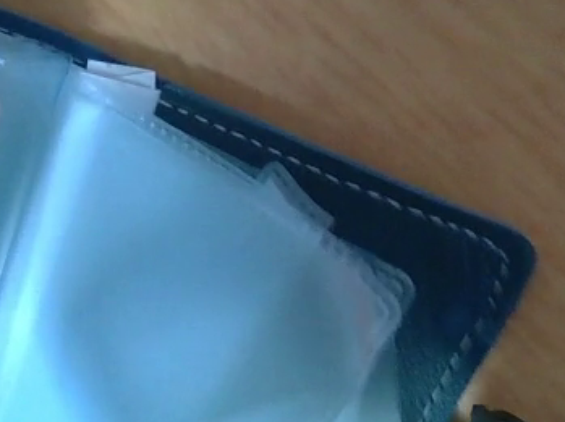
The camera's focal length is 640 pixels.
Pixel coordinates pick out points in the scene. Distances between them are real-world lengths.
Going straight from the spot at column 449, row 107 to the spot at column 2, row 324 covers 7.7 centimetres.
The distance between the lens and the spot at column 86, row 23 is 9.9 centimetres.
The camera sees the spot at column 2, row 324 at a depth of 10.2 centimetres.
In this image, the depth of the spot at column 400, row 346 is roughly 9.9 centimetres.
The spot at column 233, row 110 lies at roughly 9.6 centimetres from the camera.
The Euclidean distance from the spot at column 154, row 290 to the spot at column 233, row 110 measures 2.9 centimetres.
